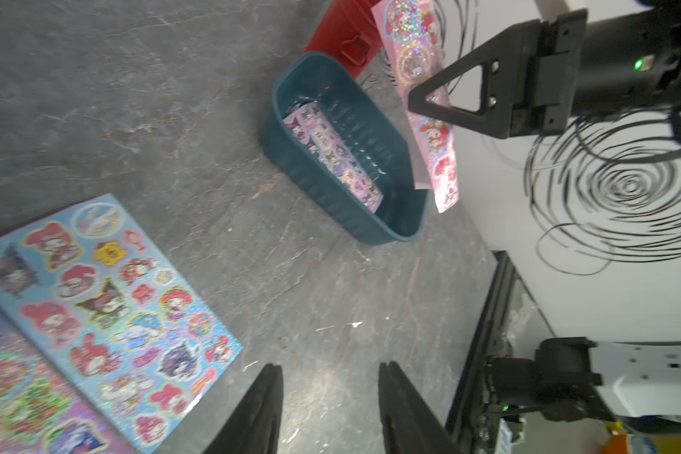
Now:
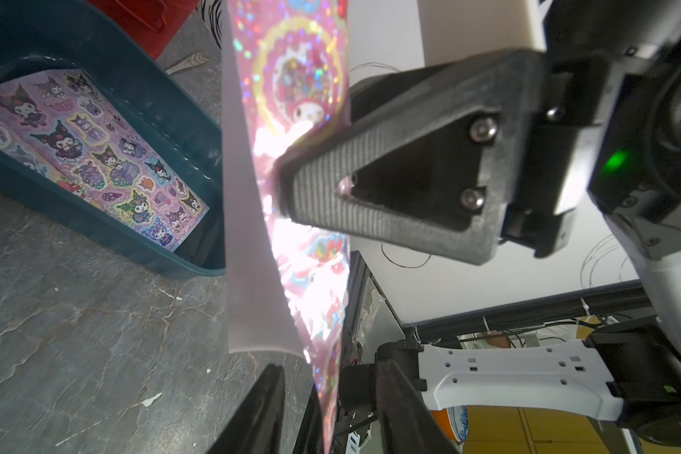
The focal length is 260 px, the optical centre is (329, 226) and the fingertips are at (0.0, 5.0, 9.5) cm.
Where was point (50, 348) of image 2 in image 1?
[311, 272]
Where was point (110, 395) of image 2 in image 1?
[337, 311]
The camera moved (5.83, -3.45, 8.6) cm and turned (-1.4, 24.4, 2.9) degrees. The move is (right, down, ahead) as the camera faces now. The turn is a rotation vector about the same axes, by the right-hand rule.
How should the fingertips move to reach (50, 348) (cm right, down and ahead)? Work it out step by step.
Same point in image 1: (311, 272)
Lens distortion: small
Corrected for the turn = (311, 272) rotated by (1.4, -24.4, -2.9) degrees = (192, 275)
Disparity in x = 192 - 50 = 142 px
Pixels from centre = 192 - 329 = -137 px
Depth = (focal length · move right - pixels from centre · move ahead) / disparity = (260 · 5.83 - (-137) · 8.6) / 142 = (1515.8 - (-1178.2)) / 142 = 2694 / 142 = 19.0 cm
Right of the camera ≈ -20.5 cm
Down from the camera ≈ 8.3 cm
From the fingertips = (right, down, depth) - fingertips = (-20.5, 8.3, 19.0) - (0.0, 5.0, 9.5) = (-20.5, 3.3, 9.5) cm
Between the fingers? no
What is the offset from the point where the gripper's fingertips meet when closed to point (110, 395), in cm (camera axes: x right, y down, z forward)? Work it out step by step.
Same point in image 1: (337, 311)
Lens distortion: small
Corrected for the turn = (337, 311) rotated by (1.4, -24.4, -2.9) degrees = (226, 313)
Disparity in x = 226 - 110 = 116 px
Pixels from centre = 226 - 329 = -103 px
Depth = (focal length · move right - pixels from centre · move ahead) / disparity = (260 · 5.83 - (-103) · 8.6) / 116 = (1515.8 - (-885.8)) / 116 = 2401.6 / 116 = 20.7 cm
Right of the camera ≈ -17.5 cm
Down from the camera ≈ 12.6 cm
From the fingertips = (right, down, depth) - fingertips = (-17.5, 12.6, 20.7) - (0.0, 5.0, 9.5) = (-17.5, 7.6, 11.2) cm
Between the fingers? no
